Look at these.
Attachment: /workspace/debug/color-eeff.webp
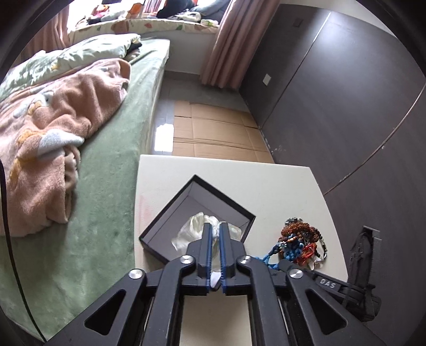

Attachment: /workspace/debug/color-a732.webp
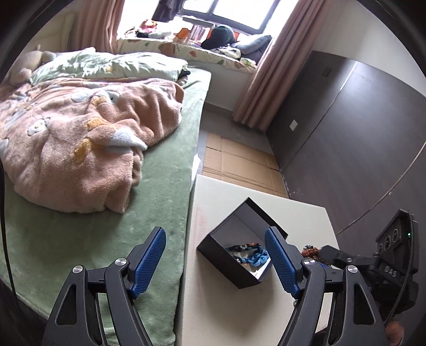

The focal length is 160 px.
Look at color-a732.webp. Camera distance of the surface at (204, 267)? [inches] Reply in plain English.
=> 9.3 in from the camera.
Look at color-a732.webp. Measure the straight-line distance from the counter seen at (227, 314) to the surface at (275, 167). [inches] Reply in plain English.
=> roughly 53.1 in
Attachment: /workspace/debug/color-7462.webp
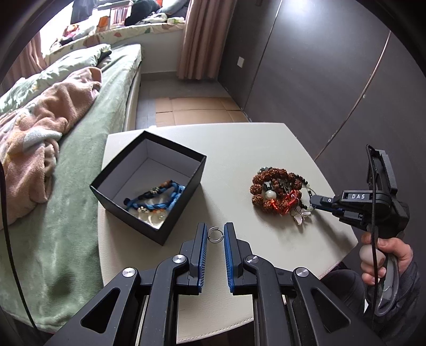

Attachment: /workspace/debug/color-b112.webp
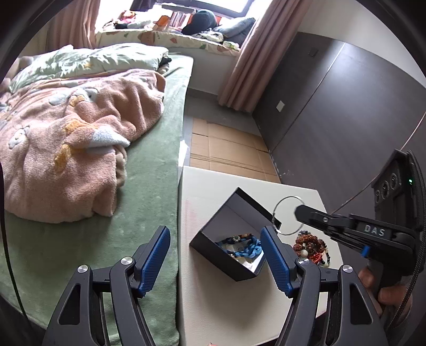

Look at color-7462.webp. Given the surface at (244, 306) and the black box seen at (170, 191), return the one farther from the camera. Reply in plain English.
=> I think the black box seen at (170, 191).
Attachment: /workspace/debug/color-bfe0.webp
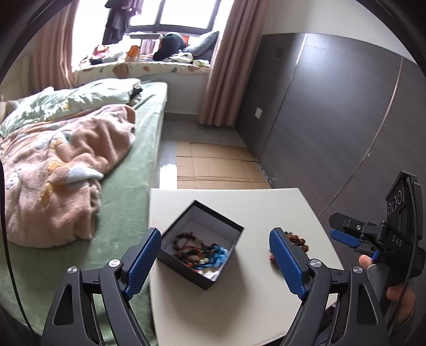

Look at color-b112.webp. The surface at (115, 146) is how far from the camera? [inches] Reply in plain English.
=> Estimated at 10.3 in.
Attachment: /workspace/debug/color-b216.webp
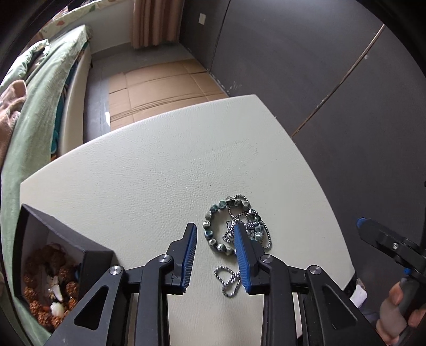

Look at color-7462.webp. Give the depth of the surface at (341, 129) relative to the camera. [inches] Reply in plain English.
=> It's about 19.8 in away.
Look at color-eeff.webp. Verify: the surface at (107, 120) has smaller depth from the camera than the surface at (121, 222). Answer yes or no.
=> No
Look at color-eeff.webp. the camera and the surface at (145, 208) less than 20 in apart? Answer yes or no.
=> Yes
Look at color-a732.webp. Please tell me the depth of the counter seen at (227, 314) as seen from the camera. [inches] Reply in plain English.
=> The camera is 7.6 in from the counter seen at (227, 314).
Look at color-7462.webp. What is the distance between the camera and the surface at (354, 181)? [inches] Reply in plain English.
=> 19.2 in.
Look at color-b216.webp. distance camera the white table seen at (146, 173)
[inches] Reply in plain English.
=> The white table seen at (146, 173) sits about 6.8 in away.
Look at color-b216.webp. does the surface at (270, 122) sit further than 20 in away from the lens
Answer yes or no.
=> No
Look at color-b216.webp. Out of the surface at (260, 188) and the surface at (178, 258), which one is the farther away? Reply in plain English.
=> The surface at (260, 188) is farther.
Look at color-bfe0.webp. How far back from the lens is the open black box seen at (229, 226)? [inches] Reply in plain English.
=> Around 11.4 in.
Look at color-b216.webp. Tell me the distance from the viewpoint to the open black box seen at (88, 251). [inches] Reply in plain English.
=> It's roughly 3.4 in from the lens.
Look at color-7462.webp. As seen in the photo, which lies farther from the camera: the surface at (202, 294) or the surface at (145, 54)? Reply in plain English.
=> The surface at (145, 54) is the farther one.
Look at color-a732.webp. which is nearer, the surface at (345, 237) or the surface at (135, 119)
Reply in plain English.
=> The surface at (135, 119) is nearer.
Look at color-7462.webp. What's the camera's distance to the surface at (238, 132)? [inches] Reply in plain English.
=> 13.6 in, roughly.
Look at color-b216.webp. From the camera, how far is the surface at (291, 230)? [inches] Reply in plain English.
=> 7.1 in from the camera.
